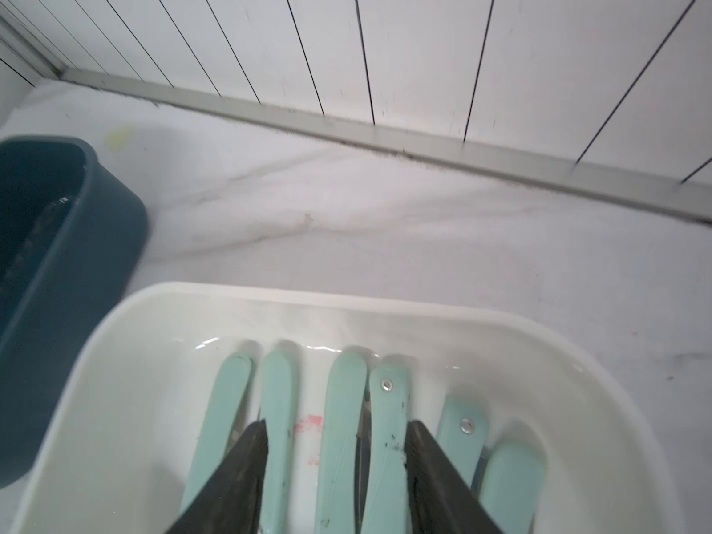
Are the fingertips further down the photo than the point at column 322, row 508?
no
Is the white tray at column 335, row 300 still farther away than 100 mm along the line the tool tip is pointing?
no
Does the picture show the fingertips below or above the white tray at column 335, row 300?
below
